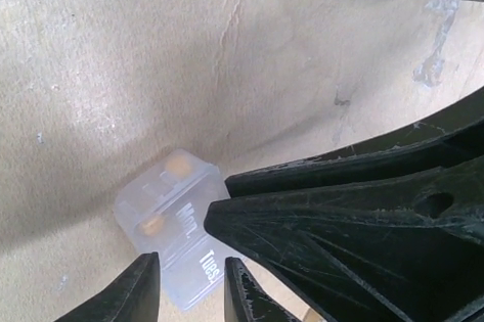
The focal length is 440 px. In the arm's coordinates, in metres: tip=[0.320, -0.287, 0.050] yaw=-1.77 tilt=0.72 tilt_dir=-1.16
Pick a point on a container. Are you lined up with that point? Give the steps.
Container: at (164, 201)
Spot straight below the gripper: (153, 228)
Gap right in the image ≈ 0.004 m
Gap up in the image ≈ 0.011 m
Image right, in the arm's axes = (cos(yaw), sin(yaw)) = (cos(-1.77), sin(-1.77)) = (-0.198, -0.980)
Image up, in the arm's axes = (-sin(yaw), cos(yaw)) = (0.980, -0.198)
Move = gap right × image right + gap up × image up = 0.004 × (-0.198, -0.980) + 0.011 × (0.980, -0.198) = (0.010, -0.006) m
Target = tip + move = (0.320, -0.287) + (0.010, -0.006) = (0.330, -0.293) m
Length of the move = √(0.010² + (-0.006)²) = 0.012 m
Lined up (within 0.02 m)? 0.012 < 0.02, so yes
